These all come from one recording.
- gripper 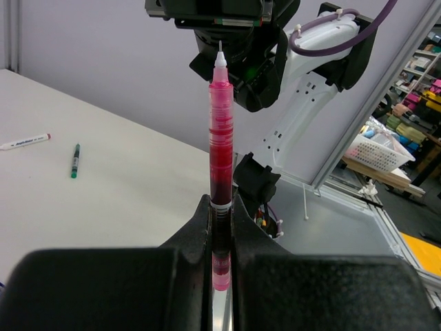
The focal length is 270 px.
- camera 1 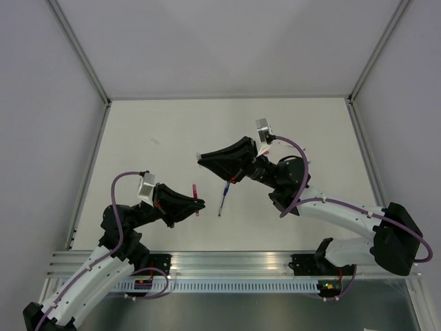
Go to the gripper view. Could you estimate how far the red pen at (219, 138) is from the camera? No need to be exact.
Roughly 10 cm.
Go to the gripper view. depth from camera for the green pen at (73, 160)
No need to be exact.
Roughly 56 cm.
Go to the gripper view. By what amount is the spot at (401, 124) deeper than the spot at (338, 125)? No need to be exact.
Roughly 361 cm.
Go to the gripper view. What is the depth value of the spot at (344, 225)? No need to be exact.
Roughly 77 cm.
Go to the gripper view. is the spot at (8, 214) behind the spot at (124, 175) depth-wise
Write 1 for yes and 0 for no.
0
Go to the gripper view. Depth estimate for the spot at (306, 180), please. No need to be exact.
Roughly 90 cm.
